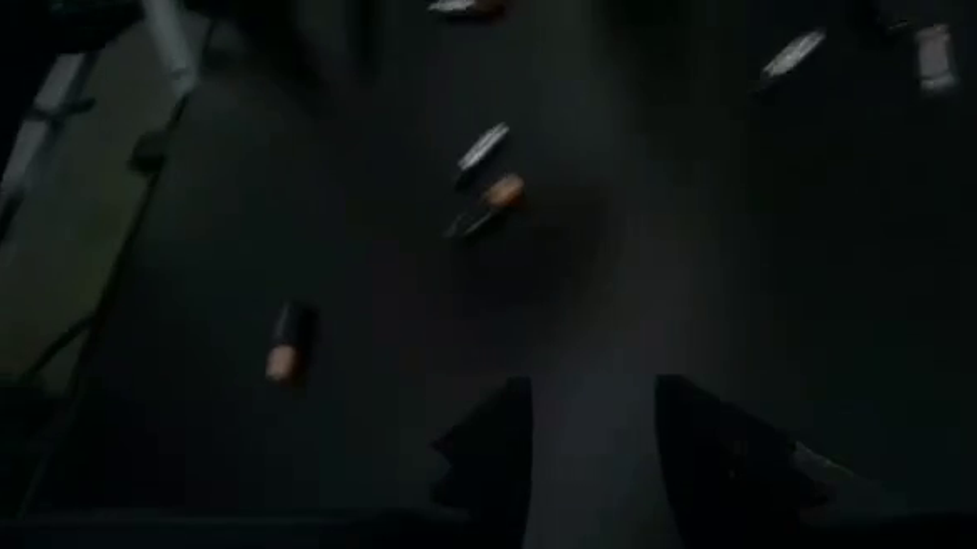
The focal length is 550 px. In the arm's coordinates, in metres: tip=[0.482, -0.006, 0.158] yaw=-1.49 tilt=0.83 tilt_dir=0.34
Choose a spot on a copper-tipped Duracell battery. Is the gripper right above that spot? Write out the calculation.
Copper-tipped Duracell battery: pixel (293, 322)
Going straight down, the gripper lands at: (654, 482)
Gap right in the picture: about -0.198 m
Gap up in the picture: about 0.093 m
Picture right, in the arm's axes = (cos(yaw), sin(yaw)) = (cos(-1.49), sin(-1.49)) = (0.081, -0.997)
Picture up, in the arm's axes = (-sin(yaw), cos(yaw)) = (0.997, 0.081)
Move = gap right * picture right + gap up * picture up = -0.198 * (0.081, -0.997) + 0.093 * (0.997, 0.081) = (0.077, 0.205) m
Target = tip + move = (0.482, -0.006) + (0.077, 0.205) = (0.559, 0.199) m
Length of the move = sqrt(0.077^2 + 0.205^2) = 0.219 m
Lined up (within 0.02 m)? 0.219 >= 0.02, so no
